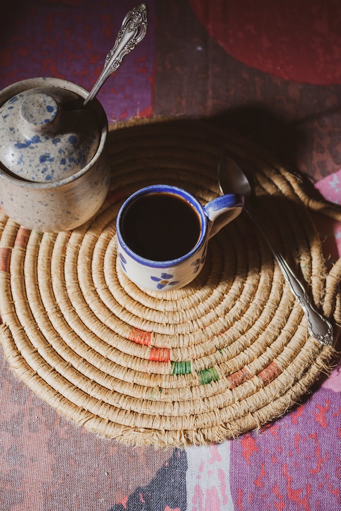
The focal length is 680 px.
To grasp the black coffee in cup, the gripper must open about 2in.
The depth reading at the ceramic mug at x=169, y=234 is 18in.
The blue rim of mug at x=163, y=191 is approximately 2in in width.
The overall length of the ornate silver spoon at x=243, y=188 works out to 6in.
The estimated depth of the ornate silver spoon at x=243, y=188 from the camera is 21in.
